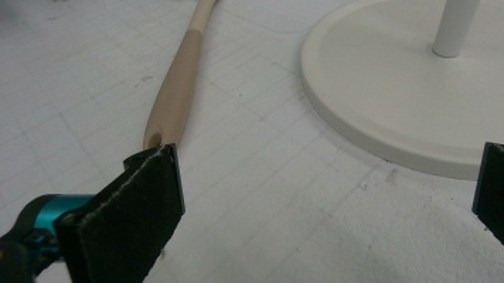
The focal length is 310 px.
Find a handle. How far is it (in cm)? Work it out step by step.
Position in the image: (167, 116)
Endpoints: (162, 86), (191, 96)
Apparent span = √((191 − 162)² + (96 − 86)²) = 31 px
Actual span ≈ 2.0 cm
Depth = focal length × actual span / apparent span = 310 × 2.0 / 31 = 20.0 cm
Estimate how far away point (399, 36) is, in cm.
23.9
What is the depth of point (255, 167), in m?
0.176
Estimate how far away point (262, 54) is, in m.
0.253
